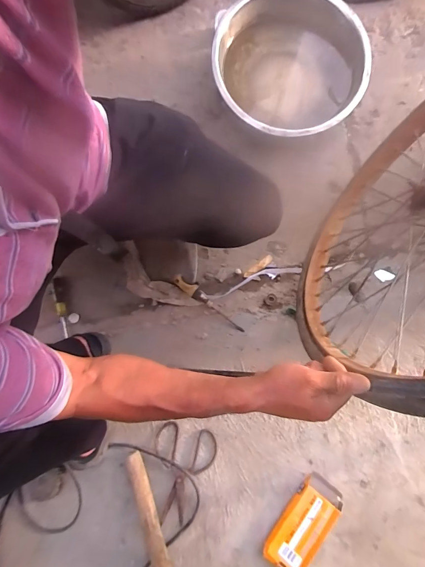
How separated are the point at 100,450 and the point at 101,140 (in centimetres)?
58.0

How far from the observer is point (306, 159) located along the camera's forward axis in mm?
866

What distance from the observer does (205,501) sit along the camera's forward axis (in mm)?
592

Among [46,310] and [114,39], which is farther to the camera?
[114,39]

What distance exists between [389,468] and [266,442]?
251mm

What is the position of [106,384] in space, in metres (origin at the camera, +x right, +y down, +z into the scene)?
(-0.136, 0.130, 0.386)

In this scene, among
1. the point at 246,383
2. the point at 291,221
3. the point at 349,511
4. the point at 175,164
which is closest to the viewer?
the point at 246,383

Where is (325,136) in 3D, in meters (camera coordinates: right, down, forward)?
(0.309, -0.400, 0.884)

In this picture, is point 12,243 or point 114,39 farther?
point 114,39

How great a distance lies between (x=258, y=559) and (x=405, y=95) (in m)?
1.184

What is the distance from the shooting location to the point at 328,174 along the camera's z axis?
0.852 m

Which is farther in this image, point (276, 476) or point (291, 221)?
point (291, 221)

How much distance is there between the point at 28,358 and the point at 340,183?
820mm

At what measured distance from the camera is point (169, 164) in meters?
0.517

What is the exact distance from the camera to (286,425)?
64.2 cm

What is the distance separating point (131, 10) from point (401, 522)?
1.364 metres

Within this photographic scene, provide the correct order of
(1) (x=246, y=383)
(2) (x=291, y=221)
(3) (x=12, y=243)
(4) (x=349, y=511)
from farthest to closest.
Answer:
1. (2) (x=291, y=221)
2. (4) (x=349, y=511)
3. (1) (x=246, y=383)
4. (3) (x=12, y=243)

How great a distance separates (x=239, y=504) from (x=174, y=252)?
1.882 feet

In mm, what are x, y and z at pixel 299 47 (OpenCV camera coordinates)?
(224, -605, 845)

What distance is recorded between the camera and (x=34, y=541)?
0.580 m

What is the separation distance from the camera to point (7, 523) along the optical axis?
1.904ft

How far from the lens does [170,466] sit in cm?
60.8

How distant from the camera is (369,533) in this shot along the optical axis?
1.904ft
